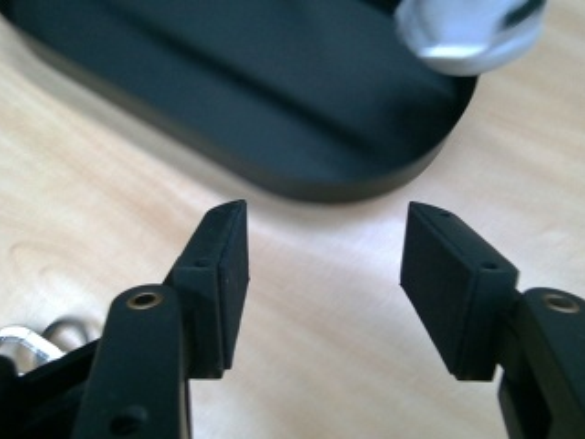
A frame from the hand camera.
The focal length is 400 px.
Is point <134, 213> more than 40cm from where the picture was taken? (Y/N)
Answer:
N.
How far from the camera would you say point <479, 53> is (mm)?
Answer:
About 163mm.
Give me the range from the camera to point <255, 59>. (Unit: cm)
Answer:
About 23.5cm.
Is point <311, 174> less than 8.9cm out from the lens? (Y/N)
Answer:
N.
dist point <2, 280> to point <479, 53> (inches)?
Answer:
About 9.5in.
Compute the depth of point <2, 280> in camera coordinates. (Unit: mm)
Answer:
About 193mm.
